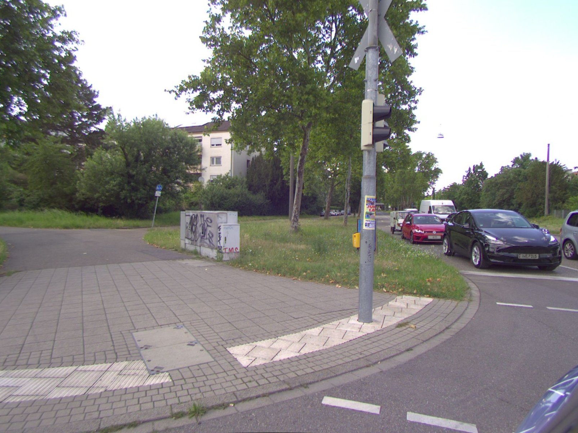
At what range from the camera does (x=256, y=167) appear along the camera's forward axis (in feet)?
180

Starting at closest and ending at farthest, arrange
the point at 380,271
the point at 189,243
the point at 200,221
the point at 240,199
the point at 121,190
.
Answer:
the point at 380,271
the point at 200,221
the point at 189,243
the point at 121,190
the point at 240,199

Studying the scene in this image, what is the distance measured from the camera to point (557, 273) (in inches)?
364

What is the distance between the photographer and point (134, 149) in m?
28.2

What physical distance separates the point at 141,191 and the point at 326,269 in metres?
22.6

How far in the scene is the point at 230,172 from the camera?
52905 millimetres

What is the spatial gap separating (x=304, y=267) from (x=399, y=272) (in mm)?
2090

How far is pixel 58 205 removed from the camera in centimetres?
2995

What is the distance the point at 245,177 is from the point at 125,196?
81.9 feet

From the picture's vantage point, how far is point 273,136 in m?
12.9

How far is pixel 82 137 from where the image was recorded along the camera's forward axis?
125 ft

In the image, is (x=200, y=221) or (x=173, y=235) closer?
(x=200, y=221)

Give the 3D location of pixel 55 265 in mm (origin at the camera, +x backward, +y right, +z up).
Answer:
(-9407, -6310, -1272)

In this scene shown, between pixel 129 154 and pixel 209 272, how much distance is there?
22213 mm

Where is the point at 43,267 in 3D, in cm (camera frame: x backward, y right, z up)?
(-913, -644, -129)

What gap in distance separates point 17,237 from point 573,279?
20.2m

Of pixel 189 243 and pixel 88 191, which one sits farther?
pixel 88 191

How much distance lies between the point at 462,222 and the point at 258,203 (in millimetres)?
37924

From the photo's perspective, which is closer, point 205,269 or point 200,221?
point 205,269

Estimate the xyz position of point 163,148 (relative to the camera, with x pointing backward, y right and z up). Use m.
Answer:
(-29.97, -10.72, 5.58)

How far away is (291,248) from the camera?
39.1 ft

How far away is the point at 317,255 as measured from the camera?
10672mm

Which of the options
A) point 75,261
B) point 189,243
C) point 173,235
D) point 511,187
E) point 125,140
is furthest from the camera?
point 511,187
